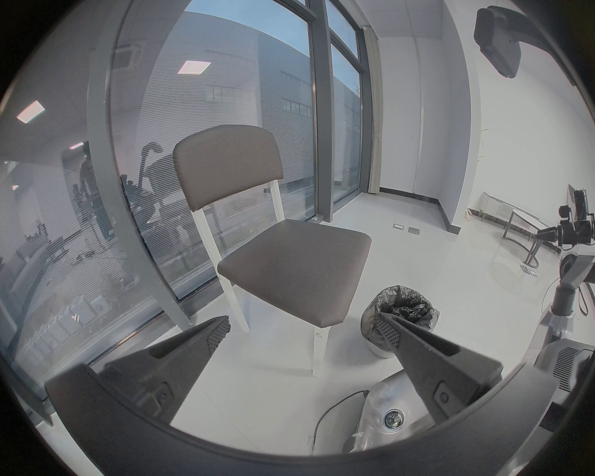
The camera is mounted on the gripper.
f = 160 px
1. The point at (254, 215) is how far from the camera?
1063 mm
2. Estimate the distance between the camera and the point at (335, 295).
312 mm
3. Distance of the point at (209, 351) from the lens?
71 mm
